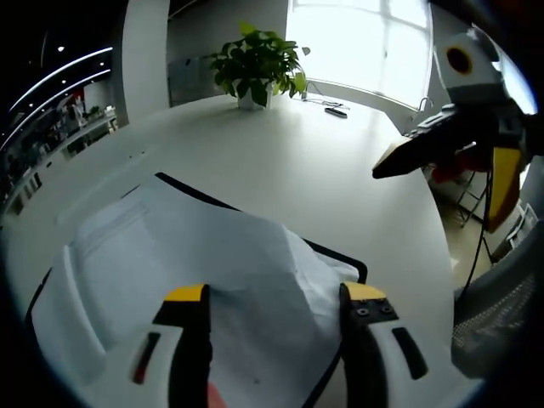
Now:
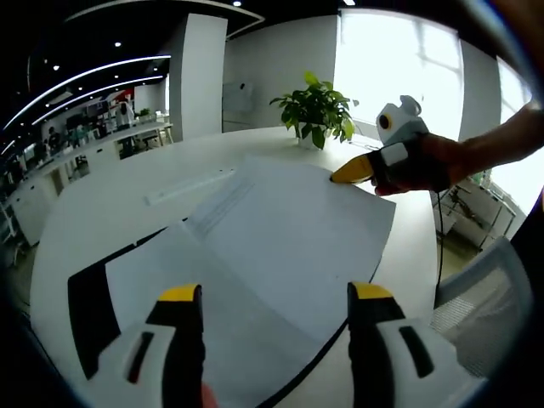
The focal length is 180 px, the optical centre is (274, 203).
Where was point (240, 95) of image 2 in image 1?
[186, 72]
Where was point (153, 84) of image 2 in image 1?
[102, 80]
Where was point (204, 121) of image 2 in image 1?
[150, 106]
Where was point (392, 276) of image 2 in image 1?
hidden
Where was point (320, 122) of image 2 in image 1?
[261, 75]
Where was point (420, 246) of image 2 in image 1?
[423, 231]
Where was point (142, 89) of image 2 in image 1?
[91, 88]
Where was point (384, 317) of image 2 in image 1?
on the gripper
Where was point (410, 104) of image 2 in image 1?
moved
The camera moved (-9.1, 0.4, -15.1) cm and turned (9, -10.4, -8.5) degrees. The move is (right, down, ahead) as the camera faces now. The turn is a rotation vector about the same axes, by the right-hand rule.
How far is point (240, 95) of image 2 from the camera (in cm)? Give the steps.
Same point in image 1: (186, 72)
Lens distortion: too large to triangulate
Depth by eye ≈ 282.8 cm
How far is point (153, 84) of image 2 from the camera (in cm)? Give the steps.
Same point in image 1: (102, 80)
Lens distortion: too large to triangulate
Depth by eye ≈ 435.6 cm
